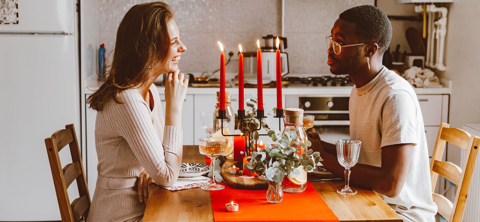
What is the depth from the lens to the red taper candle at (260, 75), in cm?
126.4
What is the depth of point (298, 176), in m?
1.30
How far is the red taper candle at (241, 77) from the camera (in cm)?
126.6
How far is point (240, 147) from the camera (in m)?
1.59
